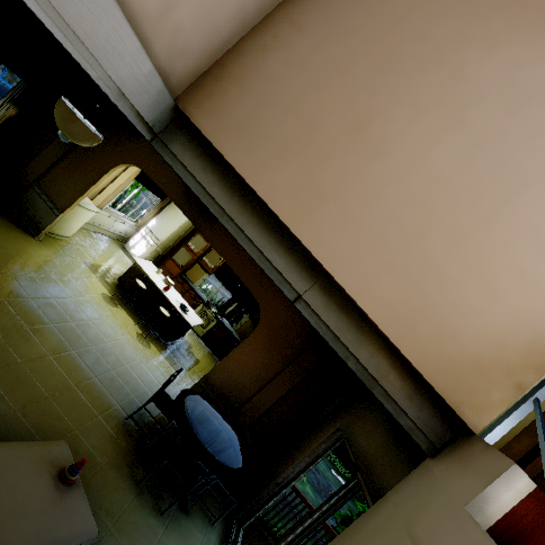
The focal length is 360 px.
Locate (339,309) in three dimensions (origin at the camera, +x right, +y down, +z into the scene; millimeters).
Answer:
(296, 164, 1592)

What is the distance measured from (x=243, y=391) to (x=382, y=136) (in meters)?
5.55

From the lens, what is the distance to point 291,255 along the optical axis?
5.32 ft

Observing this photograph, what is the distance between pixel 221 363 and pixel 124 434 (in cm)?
208

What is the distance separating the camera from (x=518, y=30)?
5.12 feet

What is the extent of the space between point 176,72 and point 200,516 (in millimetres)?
5195

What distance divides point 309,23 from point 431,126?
2.29ft

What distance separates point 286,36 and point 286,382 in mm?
5507

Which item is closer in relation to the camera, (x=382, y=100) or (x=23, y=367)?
(x=382, y=100)

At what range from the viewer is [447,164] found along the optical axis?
153 cm

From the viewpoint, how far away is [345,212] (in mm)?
1539

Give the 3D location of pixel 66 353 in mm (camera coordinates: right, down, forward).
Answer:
(-2854, 1124, 4928)

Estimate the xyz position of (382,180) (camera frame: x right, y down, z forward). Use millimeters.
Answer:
(463, -385, 1541)

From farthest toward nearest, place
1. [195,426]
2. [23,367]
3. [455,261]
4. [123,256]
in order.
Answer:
1. [123,256]
2. [195,426]
3. [23,367]
4. [455,261]

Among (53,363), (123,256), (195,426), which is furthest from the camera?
(123,256)

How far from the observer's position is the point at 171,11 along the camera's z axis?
4.12 ft

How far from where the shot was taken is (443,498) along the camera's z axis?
4.23 ft

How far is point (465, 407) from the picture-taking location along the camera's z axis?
1.46 m

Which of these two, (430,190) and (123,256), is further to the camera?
(123,256)

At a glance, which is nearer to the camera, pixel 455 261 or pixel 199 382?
pixel 455 261

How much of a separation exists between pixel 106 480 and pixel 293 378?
328cm

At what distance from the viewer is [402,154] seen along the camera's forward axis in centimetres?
155

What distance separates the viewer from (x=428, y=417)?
1539mm
